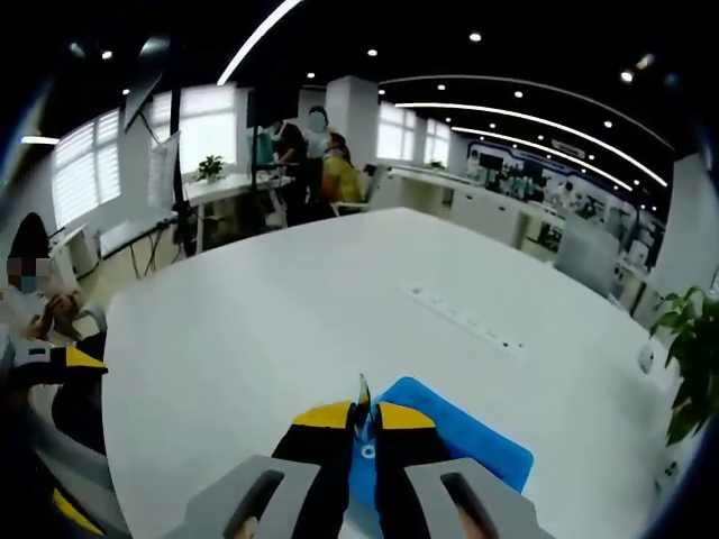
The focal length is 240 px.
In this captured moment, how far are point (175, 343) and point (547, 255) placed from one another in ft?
14.79

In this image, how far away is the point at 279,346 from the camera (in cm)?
31.7

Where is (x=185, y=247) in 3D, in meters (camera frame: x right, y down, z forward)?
(-0.633, -0.137, 0.670)

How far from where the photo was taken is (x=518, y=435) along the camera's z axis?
204 millimetres

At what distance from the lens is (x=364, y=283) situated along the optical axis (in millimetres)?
477

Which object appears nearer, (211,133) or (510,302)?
(510,302)

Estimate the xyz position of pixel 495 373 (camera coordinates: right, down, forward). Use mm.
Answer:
(195, 129, 293)

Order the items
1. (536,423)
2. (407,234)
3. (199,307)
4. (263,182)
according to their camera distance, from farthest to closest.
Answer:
(263,182) → (407,234) → (199,307) → (536,423)

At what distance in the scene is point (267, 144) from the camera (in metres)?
1.29

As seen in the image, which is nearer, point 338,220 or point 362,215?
point 338,220

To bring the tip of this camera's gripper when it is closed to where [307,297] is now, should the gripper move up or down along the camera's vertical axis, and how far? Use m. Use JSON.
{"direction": "up", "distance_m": 0.041}

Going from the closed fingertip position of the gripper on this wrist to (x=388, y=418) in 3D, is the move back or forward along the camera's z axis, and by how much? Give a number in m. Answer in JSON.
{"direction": "back", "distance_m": 0.041}

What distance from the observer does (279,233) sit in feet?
2.27

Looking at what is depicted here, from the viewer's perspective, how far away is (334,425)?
7.7 cm

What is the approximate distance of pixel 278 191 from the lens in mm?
1983

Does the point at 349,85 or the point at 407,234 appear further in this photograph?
the point at 349,85

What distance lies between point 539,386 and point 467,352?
0.14m

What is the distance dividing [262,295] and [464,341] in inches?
14.32

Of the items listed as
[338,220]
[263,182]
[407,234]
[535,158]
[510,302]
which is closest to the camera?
[510,302]

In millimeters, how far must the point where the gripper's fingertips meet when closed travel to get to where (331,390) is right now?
160

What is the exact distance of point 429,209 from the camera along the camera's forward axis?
3387 millimetres

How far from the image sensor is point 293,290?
43.9 centimetres

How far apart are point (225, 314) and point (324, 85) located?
15.567 ft

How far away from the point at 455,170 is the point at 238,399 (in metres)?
6.49

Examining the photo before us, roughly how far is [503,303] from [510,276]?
16.4 cm

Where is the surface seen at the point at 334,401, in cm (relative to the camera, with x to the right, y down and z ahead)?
(-3.3, 13.5, 25.3)

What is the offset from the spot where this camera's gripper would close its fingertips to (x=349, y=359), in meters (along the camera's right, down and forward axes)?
(-0.022, 0.038, 0.185)
